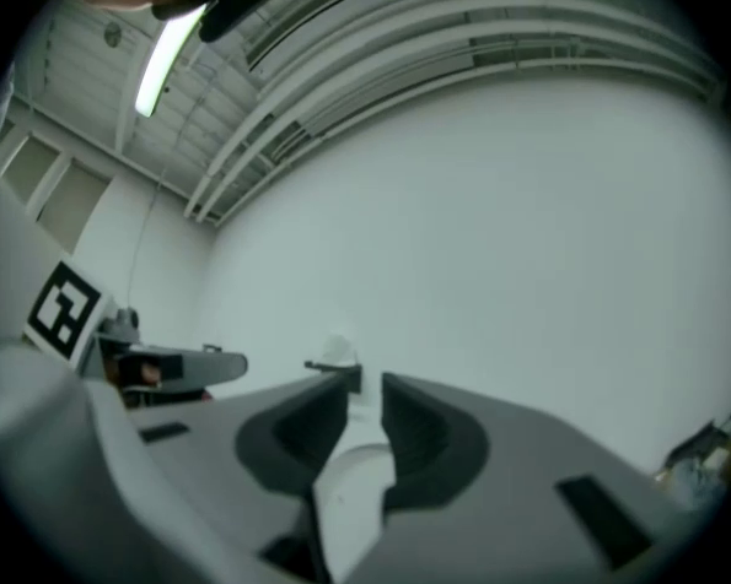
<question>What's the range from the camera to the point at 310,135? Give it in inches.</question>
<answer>44.9</answer>
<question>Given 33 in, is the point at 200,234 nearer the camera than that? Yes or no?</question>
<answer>no</answer>
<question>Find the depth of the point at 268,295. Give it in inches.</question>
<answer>37.4</answer>
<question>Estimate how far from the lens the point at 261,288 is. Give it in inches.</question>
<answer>39.7</answer>
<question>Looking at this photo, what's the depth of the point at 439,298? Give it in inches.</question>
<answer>20.2</answer>
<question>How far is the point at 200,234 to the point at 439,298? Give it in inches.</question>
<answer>117.7</answer>
